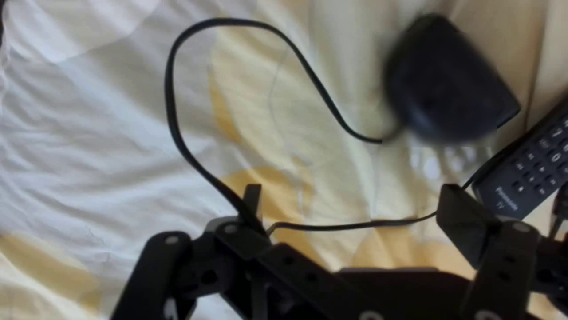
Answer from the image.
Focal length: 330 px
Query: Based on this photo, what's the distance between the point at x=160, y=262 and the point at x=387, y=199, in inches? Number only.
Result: 9.3
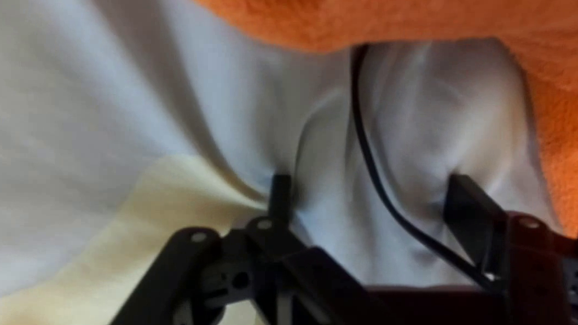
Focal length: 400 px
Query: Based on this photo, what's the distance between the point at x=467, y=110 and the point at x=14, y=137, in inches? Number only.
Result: 6.4
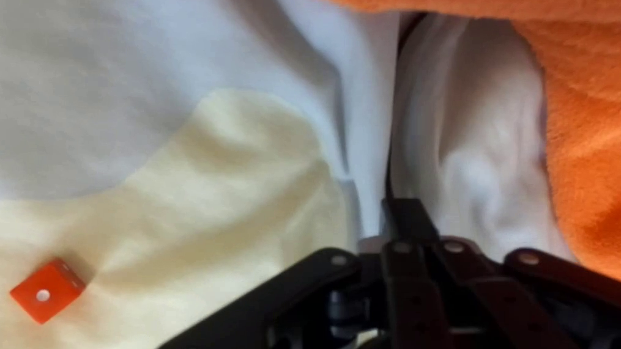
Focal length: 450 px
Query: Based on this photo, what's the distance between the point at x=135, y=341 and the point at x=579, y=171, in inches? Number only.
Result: 7.6
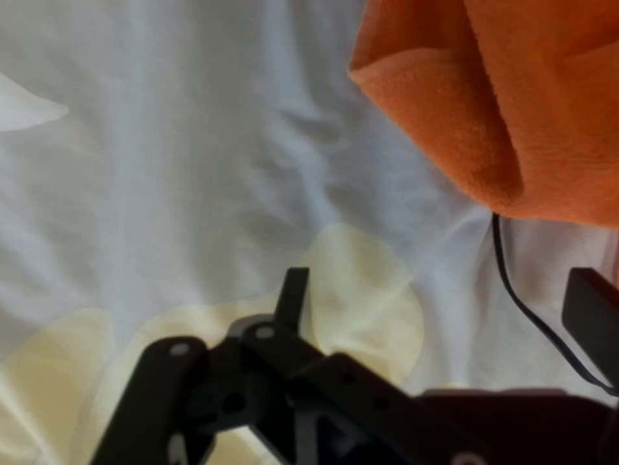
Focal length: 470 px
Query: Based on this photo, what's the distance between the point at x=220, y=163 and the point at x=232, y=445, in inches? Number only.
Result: 5.8
